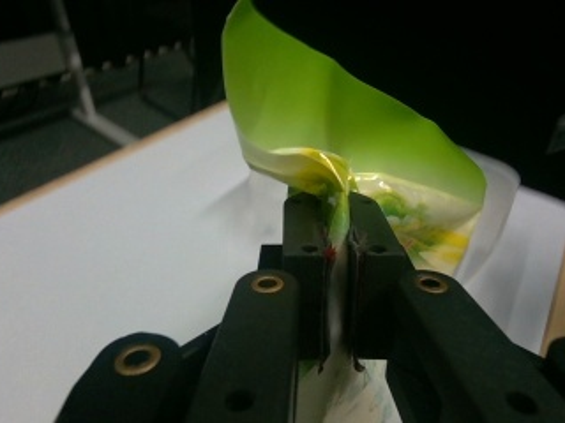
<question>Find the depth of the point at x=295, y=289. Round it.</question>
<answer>7 cm</answer>
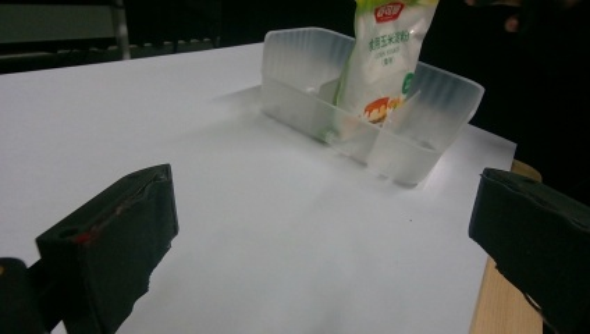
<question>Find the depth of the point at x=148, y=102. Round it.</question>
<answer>35 cm</answer>
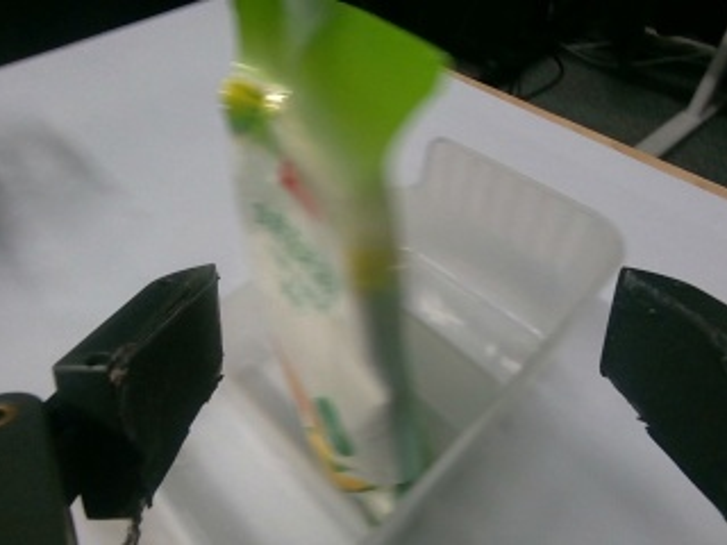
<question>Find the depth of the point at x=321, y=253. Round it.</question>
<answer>16 cm</answer>
